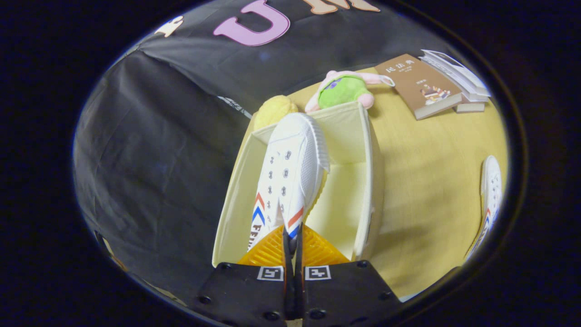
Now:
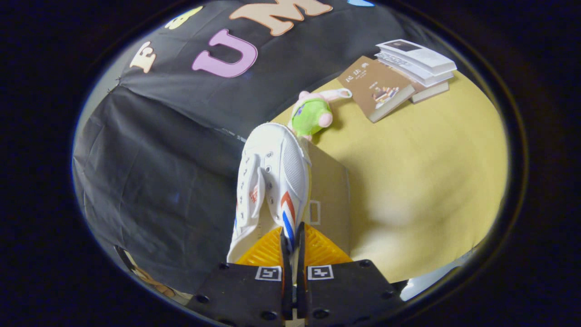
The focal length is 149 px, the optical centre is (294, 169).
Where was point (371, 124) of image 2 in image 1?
[413, 120]
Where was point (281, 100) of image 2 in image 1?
[301, 79]
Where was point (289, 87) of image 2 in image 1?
[314, 67]
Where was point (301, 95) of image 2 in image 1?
[330, 73]
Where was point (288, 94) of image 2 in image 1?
[310, 74]
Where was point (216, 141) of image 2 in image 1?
[216, 111]
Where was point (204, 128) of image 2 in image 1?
[207, 94]
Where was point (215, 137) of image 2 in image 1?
[217, 106]
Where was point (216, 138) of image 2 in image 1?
[218, 107]
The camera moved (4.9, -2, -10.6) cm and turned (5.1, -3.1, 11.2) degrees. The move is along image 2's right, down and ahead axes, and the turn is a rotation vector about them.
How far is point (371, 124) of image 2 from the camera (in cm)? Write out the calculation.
In image 1: (413, 120)
Lens distortion: too large to triangulate
Depth by eye ≈ 34.7 cm
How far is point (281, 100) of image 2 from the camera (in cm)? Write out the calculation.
In image 1: (301, 79)
Lens distortion: too large to triangulate
Depth by eye ≈ 76.8 cm
